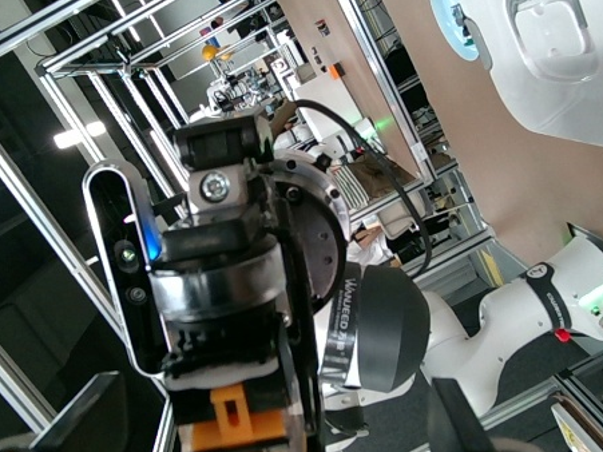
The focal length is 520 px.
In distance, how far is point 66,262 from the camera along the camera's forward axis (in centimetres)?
154.7

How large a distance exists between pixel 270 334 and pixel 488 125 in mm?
1124

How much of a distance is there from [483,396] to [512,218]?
1.995 feet

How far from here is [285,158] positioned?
30.2 cm

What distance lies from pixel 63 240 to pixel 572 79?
1.447 metres

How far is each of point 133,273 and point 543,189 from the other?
3.182ft

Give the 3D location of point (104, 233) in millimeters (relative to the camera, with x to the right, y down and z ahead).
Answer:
(-104, 4, 278)

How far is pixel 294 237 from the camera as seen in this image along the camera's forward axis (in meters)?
0.220

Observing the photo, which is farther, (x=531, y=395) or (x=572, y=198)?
(x=531, y=395)

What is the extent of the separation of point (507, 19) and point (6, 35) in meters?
1.364

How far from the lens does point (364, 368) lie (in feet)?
1.390

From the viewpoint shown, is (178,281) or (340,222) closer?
(178,281)

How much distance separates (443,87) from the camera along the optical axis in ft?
4.326

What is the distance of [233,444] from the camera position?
0.139 meters

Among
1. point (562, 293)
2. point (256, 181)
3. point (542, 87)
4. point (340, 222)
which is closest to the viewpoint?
point (256, 181)

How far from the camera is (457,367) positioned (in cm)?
90.3

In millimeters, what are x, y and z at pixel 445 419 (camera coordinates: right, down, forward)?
(36, 48, 129)

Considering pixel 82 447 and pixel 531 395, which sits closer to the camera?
pixel 82 447

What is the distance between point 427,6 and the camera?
1121 millimetres

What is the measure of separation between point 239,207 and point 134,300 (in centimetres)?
15.8

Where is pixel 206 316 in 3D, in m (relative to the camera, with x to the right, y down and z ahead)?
(-0.024, 0.023, 0.135)

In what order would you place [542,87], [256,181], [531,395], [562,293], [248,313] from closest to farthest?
[248,313] < [256,181] < [542,87] < [562,293] < [531,395]

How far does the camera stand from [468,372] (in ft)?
2.928
